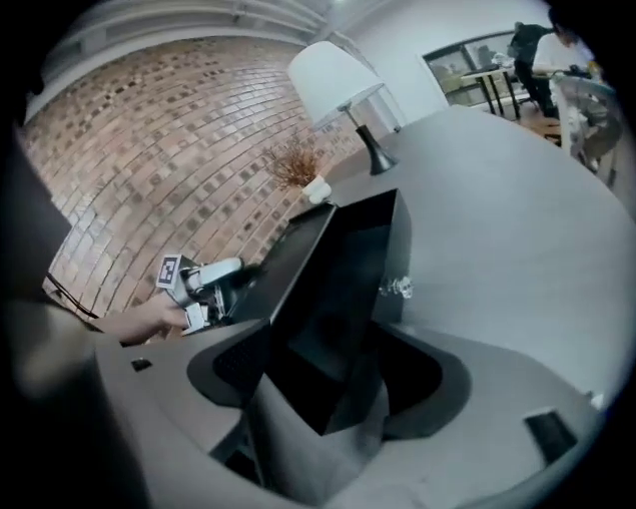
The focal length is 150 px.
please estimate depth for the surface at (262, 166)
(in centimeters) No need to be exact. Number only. 70
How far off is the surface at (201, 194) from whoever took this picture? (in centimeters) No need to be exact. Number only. 51
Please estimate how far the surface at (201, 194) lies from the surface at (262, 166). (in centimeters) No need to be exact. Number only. 34
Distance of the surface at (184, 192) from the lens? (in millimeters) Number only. 460
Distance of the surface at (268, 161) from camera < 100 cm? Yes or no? Yes.
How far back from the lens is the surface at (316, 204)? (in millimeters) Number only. 576
